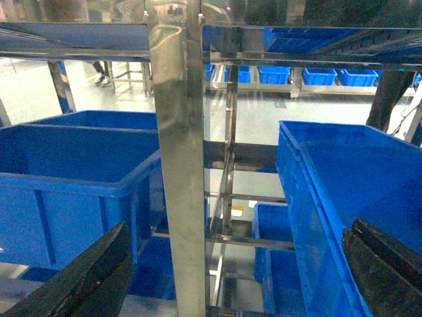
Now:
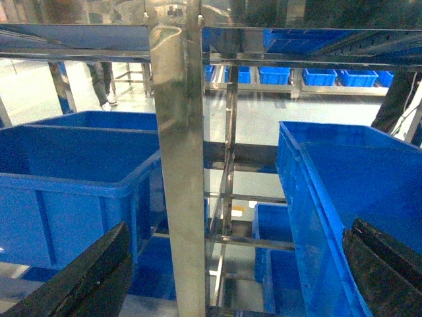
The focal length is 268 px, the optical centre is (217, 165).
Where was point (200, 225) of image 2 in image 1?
[200, 224]
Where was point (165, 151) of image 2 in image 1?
[165, 151]
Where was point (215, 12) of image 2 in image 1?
[216, 11]
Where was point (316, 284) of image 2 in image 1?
[316, 284]
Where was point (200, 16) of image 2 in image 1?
[200, 15]
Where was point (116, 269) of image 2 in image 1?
on the gripper
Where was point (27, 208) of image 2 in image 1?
[26, 208]
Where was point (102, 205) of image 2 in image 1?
[102, 204]
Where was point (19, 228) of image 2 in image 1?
[18, 228]
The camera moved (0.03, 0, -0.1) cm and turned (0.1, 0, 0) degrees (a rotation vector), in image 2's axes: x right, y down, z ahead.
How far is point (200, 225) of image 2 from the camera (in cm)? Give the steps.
Match in image 1: (200, 224)
Lens distortion: small
Corrected for the turn = (200, 224) rotated by (-0.1, 0, 0) degrees = (200, 224)
Shift in y = 224 - 225 = -1 px, too small to triangulate
Depth ~ 26.0 cm
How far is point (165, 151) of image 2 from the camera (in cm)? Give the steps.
Match in image 1: (165, 151)
Lens distortion: small
Corrected for the turn = (165, 151) rotated by (-0.1, 0, 0) degrees = (165, 151)
Shift in x = 165 - 165 = 0 px, too small to triangulate
Depth ~ 22.2 cm
